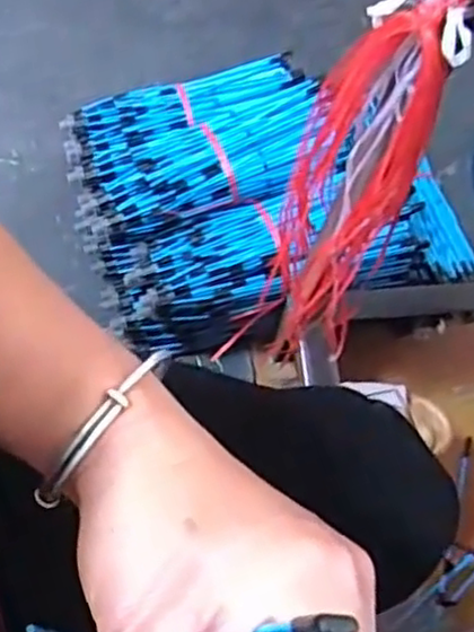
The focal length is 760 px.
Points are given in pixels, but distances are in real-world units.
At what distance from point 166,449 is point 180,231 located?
2.276 ft

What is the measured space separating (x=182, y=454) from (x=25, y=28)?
114.6 centimetres

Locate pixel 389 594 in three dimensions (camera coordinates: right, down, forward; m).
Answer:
(0.079, 0.145, 0.398)

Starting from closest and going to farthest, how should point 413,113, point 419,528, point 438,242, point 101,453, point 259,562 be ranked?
point 259,562 → point 101,453 → point 419,528 → point 413,113 → point 438,242

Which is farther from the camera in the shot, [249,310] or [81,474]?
[249,310]

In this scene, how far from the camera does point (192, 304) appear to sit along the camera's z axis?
0.86m

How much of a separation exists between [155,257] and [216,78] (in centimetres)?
31.9

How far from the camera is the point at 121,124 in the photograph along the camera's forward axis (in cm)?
102.8

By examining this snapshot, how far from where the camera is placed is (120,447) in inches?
8.14

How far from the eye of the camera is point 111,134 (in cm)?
102.6

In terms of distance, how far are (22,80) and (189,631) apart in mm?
1121

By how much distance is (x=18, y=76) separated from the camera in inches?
45.93

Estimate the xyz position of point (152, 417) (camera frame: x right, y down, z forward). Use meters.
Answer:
(-0.024, 0.029, 0.215)

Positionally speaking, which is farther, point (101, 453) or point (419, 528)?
point (419, 528)

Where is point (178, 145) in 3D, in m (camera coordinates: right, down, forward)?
(-0.069, -0.198, 0.898)

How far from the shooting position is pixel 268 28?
4.078 feet

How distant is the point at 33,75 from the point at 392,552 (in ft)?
3.27

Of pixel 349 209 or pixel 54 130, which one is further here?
pixel 54 130

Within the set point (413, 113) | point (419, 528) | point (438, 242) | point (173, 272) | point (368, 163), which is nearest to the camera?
point (419, 528)

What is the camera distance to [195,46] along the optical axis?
3.994 feet

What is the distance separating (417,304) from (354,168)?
0.39m

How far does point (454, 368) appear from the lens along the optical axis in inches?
42.62

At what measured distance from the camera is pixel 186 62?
1220 mm
